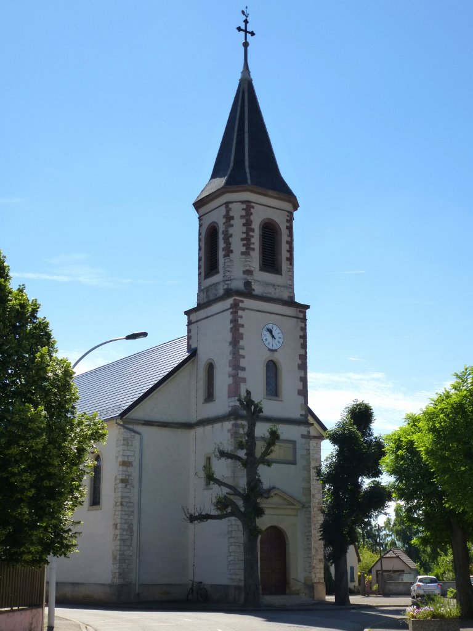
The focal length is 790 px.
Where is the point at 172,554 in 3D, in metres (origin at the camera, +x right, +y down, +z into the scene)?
(-2.69, 10.06, 33.44)

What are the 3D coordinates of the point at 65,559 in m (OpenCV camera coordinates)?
(-7.80, 11.15, 36.19)

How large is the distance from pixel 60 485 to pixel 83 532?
18.8m

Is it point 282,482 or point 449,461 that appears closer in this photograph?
point 449,461

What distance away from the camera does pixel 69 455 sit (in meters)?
18.0

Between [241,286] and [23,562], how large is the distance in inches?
767

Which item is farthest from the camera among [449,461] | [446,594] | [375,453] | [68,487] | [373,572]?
[373,572]

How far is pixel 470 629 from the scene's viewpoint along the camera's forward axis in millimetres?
19406

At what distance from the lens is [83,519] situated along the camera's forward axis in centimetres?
3569

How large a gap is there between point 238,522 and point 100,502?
7028 millimetres

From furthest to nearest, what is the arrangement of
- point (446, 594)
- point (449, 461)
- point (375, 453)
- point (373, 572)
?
point (373, 572) → point (446, 594) → point (375, 453) → point (449, 461)

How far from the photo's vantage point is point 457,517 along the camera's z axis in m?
23.9

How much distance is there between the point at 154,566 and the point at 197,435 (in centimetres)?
571

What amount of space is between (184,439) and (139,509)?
143 inches

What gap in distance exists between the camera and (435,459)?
2233cm

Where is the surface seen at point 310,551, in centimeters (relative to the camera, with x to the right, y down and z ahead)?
(307, 984, 3312)

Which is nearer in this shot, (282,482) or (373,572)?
(282,482)

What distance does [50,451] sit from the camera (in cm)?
1714

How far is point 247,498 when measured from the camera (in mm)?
28609

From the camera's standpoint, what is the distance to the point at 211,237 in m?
36.9

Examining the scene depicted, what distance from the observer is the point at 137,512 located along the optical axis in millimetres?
33094

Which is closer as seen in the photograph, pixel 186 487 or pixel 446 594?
pixel 186 487

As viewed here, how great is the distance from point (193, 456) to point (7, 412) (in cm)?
1840
